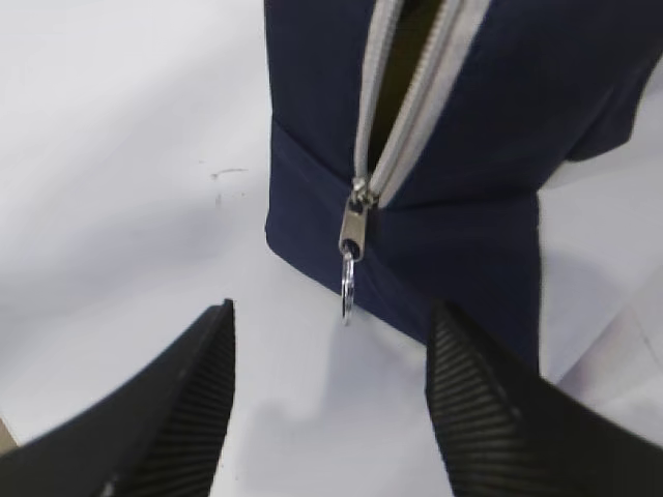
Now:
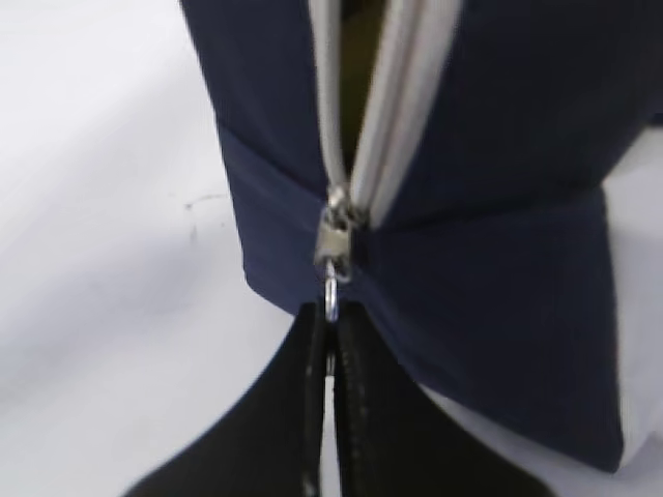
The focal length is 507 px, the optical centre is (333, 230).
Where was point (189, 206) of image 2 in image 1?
[215, 176]
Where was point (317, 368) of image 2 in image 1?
on the gripper
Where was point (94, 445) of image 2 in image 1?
[132, 356]
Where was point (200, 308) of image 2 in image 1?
[222, 259]
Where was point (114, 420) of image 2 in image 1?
[148, 339]
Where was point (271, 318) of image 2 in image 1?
[280, 273]
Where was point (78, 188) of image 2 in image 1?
[117, 149]
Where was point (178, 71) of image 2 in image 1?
[207, 54]
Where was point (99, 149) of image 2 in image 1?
[136, 117]
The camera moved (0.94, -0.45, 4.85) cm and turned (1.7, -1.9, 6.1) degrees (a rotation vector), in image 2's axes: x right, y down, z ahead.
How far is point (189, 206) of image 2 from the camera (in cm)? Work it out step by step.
In image 1: (215, 176)
Lens distortion: small
Without the rotation = (215, 176) rotated by (-1.7, 1.9, -6.1) degrees = (229, 203)
Shift in x = 229 − 189 = 40 px
Pixels from centre = 229 − 333 = -104 px
Depth = (focal length × move right − pixels from centre × move ahead) ÷ shift = (507 × 0.94 − (-104) × 4.85) ÷ 40 = (476.58 − (-504.4)) ÷ 40 = 980.98 ÷ 40 = 24.5 cm
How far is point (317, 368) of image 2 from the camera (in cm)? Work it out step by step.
In image 1: it moves with the camera, so can't triangulate
Depth ≈ 8.9 cm
